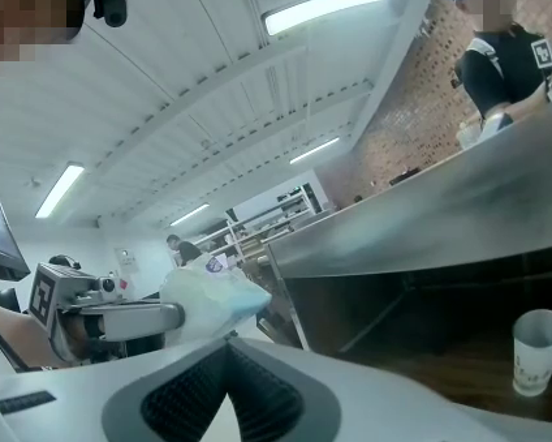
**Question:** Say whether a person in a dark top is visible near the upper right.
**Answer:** Yes, there is one.

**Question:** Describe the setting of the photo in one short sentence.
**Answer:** It is an indoor room with a white ceiling and a brick wall.

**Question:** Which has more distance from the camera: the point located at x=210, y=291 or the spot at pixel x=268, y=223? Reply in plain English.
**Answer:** Depth comparison of the spot at pixel x=268, y=223 and the point located at x=210, y=291: the farther is the spot at pixel x=268, y=223.

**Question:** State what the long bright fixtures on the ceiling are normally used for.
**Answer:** Lighting the room

